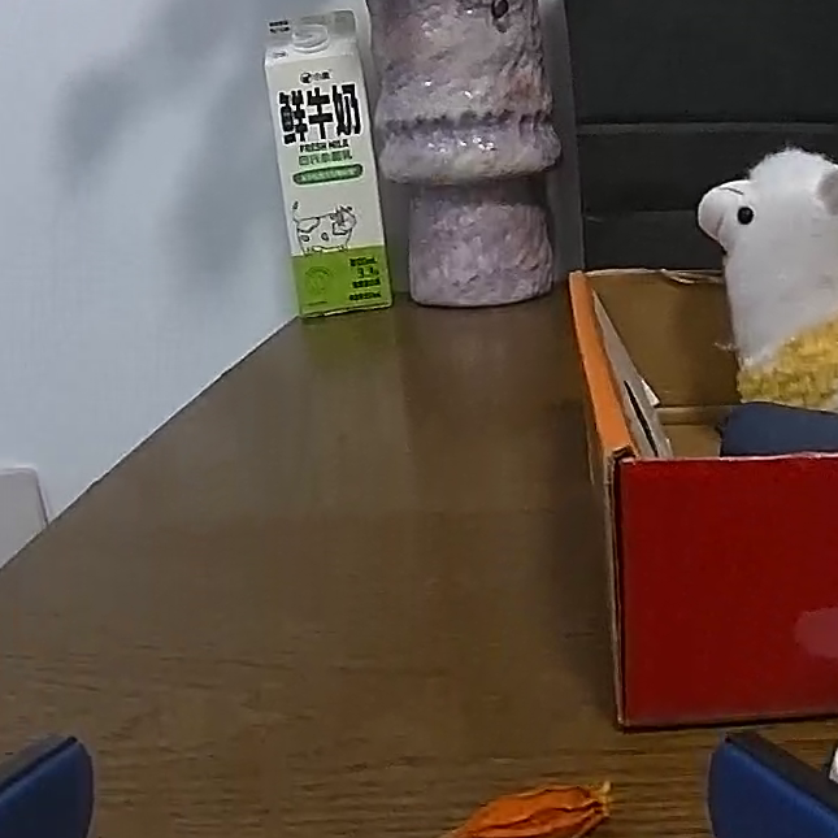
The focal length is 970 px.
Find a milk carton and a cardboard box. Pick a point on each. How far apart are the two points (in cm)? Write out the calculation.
Milk carton: at (313, 59), depth: about 66.6 cm
Cardboard box: at (774, 586), depth: about 20.7 cm
Gap in the image plane: about 37.9 cm
Depth gap = 66.6 - 20.7 = 45.9 cm
Straight-line distance = sqrt(gap in the image plane^2 + depth gap^2) = sqrt(37.9^2 + 45.9^2) = 59.5 cm
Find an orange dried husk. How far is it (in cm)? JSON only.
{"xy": [529, 821], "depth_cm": 19.9}
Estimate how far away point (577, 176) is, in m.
0.696
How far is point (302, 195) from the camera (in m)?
0.702
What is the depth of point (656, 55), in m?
0.604
